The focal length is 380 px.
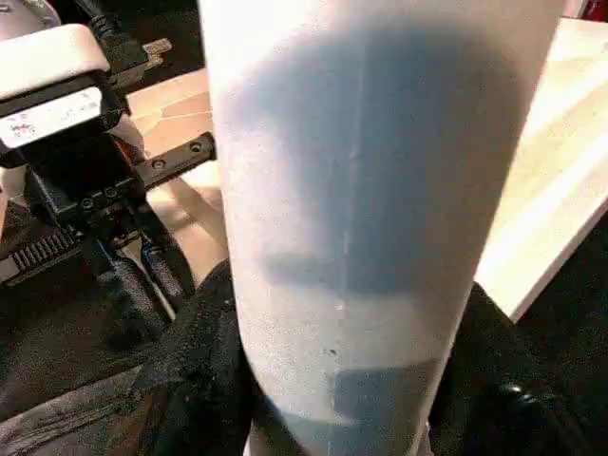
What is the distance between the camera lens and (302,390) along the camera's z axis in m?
0.065

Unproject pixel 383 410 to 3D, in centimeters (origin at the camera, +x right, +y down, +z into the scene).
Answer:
(1.4, 3.3, 6.7)

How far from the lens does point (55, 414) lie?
0.600ft

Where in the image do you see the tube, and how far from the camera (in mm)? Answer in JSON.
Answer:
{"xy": [370, 190], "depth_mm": 45}

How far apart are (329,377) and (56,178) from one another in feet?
0.600

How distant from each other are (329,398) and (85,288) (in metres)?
0.232

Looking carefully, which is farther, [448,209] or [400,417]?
[400,417]

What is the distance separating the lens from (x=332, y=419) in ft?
0.221

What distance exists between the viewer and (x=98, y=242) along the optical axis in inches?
7.52

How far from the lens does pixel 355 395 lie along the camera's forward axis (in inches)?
2.51

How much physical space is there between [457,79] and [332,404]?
0.054 m

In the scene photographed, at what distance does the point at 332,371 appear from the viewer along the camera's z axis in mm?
61

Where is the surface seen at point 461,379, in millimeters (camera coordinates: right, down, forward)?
(29, 28, 70)

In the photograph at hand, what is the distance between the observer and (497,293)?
186mm

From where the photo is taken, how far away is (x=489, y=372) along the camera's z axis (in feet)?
0.214

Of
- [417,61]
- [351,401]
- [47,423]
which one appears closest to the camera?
[417,61]

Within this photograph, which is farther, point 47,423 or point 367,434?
point 47,423
